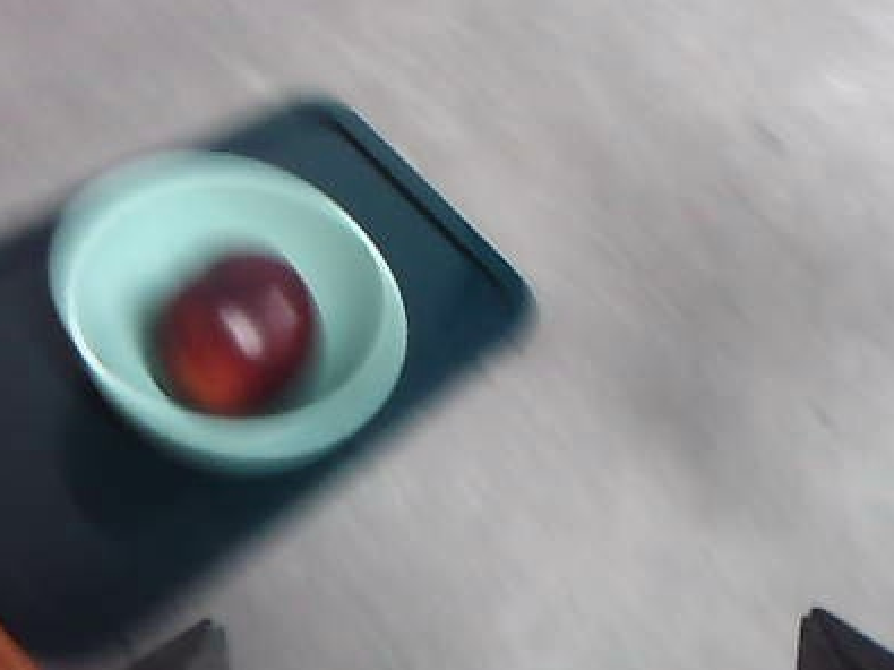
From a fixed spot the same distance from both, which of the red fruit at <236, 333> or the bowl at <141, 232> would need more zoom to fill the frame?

the red fruit

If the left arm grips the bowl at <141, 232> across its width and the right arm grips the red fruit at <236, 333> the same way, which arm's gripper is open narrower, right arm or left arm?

right arm

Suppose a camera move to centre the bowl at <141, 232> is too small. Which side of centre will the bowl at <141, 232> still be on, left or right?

left

